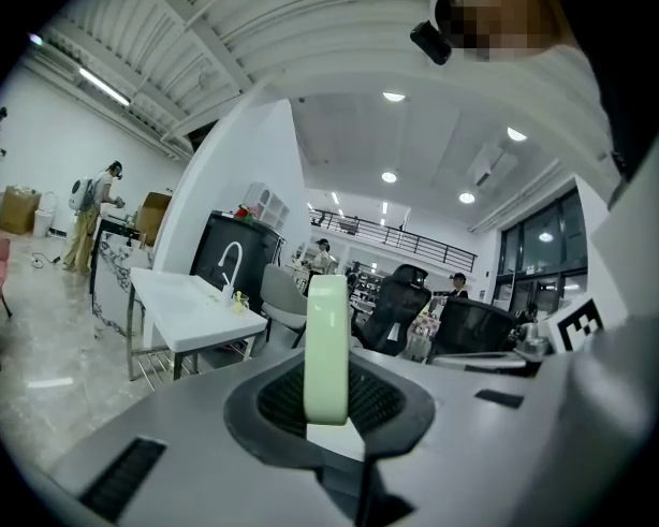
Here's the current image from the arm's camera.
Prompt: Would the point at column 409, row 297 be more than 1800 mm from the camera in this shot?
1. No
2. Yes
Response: 1

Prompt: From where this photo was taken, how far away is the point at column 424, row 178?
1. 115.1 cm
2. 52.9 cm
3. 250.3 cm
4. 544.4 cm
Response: 4

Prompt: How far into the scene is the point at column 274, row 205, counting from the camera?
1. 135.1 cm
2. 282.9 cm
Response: 2

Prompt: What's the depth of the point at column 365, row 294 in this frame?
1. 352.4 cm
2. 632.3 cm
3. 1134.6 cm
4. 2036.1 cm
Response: 2

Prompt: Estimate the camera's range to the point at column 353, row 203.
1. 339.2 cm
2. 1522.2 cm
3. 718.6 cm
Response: 3

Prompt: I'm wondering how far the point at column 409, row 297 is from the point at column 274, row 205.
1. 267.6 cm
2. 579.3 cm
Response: 1

